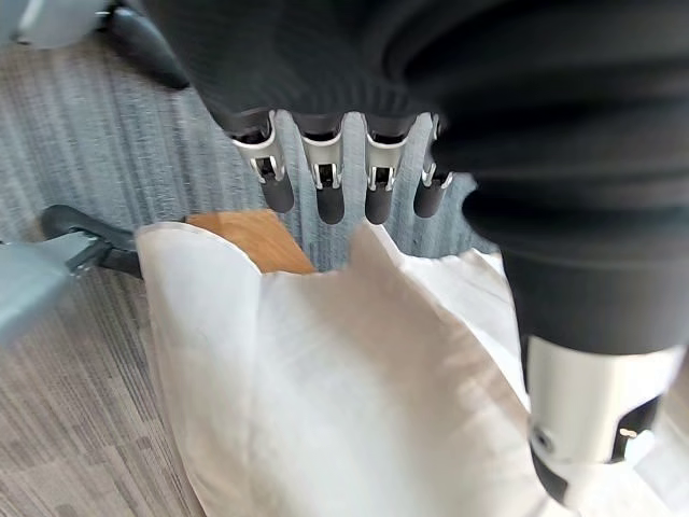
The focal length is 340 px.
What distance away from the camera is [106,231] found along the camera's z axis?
0.533 meters

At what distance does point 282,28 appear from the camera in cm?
5.8

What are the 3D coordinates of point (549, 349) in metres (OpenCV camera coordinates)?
(0.039, 0.014, 0.066)

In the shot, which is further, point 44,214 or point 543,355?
point 44,214

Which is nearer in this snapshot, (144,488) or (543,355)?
(543,355)

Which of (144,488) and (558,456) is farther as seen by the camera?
(144,488)

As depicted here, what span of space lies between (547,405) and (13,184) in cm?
69.8

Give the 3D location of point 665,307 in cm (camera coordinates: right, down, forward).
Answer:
(4.9, 0.5, 5.3)

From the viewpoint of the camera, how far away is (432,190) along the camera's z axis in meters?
0.158

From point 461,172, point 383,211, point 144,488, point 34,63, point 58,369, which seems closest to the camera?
point 461,172

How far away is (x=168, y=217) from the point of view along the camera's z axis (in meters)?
0.571

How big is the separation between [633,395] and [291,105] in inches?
3.56

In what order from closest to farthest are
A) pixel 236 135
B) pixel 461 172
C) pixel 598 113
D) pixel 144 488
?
pixel 598 113 < pixel 461 172 < pixel 236 135 < pixel 144 488

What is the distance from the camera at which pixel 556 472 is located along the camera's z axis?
0.076 meters

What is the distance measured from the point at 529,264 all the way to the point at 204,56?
0.243ft

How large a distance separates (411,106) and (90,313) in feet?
2.382

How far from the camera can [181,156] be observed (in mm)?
532

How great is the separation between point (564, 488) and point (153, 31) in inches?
23.22

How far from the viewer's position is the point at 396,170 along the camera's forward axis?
0.156m

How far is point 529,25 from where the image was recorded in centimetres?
4.2

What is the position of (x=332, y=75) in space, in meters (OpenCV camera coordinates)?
(-0.004, -0.039, 0.065)

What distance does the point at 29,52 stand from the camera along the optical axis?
1.391ft

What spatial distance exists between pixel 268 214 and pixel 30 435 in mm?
700
